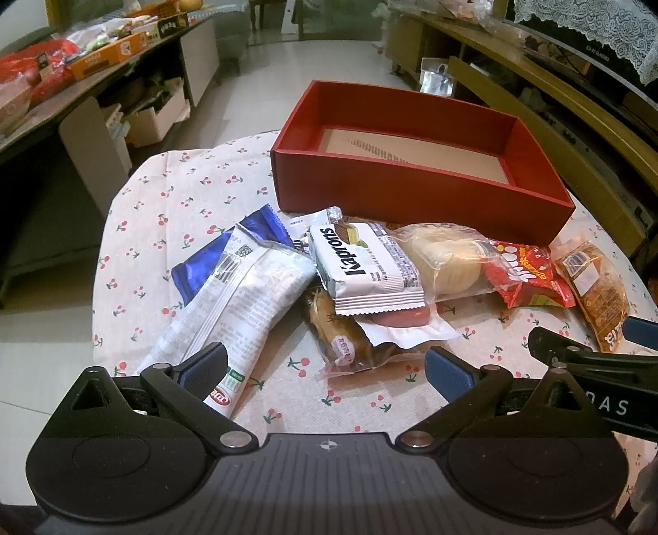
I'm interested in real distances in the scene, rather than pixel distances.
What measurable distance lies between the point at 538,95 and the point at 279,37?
98.51 inches

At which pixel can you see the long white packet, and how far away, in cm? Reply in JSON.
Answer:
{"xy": [238, 312], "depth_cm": 18.7}

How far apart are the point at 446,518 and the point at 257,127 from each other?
1.120 m

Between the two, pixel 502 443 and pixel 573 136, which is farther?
pixel 573 136

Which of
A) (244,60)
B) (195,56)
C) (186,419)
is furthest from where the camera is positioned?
(244,60)

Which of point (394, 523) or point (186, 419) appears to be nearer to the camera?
point (394, 523)

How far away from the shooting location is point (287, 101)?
3.647ft

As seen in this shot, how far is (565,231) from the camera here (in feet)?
0.965

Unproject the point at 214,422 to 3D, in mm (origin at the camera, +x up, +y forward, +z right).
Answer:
(-35, 65, -28)

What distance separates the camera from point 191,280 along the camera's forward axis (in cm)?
22.2

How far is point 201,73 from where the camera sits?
36.10 inches

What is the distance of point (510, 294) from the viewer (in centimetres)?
20.8

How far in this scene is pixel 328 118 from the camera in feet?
1.234

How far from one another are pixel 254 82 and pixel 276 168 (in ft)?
4.537

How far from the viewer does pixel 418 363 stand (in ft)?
0.676

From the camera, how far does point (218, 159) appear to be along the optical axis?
331mm

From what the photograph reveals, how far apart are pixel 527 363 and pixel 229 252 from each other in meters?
0.243

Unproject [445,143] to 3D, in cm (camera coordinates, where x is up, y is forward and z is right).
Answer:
(18.4, 37.3, 16.0)
